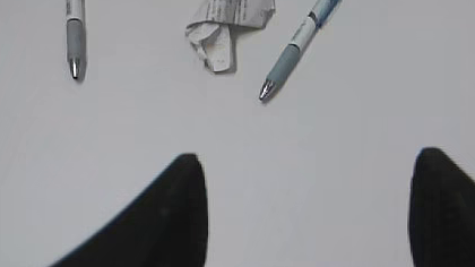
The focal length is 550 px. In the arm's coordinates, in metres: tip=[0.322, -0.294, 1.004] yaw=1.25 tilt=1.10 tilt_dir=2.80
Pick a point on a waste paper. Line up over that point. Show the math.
Waste paper: pixel (230, 14)
Going straight down, the gripper lands: below the image
Offset right in the image ≈ -0.048 m
Offset up in the image ≈ 0.247 m
Image right, in the arm's axes = (cos(yaw), sin(yaw)) = (cos(1.25), sin(1.25)) = (0.315, 0.949)
Image up, in the arm's axes = (-sin(yaw), cos(yaw)) = (-0.949, 0.315)
Move = offset right × image right + offset up × image up = -0.048 × (0.315, 0.949) + 0.247 × (-0.949, 0.315) = (-0.250, 0.032) m
New position = tip + move = (0.322, -0.294) + (-0.250, 0.032) = (0.072, -0.262) m
Length of the move = √((-0.250)² + 0.032²) = 0.252 m
Lined up before the move (within 0.02 m)? 0.252 ≥ 0.02, so no
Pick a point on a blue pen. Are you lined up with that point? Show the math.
Blue pen: pixel (300, 40)
Going straight down, the gripper lands: below the image
Offset right in the image ≈ 0.006 m
Offset up in the image ≈ 0.236 m
Image right, in the arm's axes = (cos(yaw), sin(yaw)) = (cos(1.25), sin(1.25)) = (0.315, 0.949)
Image up, in the arm's axes = (-sin(yaw), cos(yaw)) = (-0.949, 0.315)
Move = offset right × image right + offset up × image up = 0.006 × (0.315, 0.949) + 0.236 × (-0.949, 0.315) = (-0.222, 0.080) m
New position = tip + move = (0.322, -0.294) + (-0.222, 0.080) = (0.100, -0.214) m
Length of the move = √((-0.222)² + 0.080²) = 0.236 m
Lined up (within 0.02 m)? 0.236 ≥ 0.02, so no
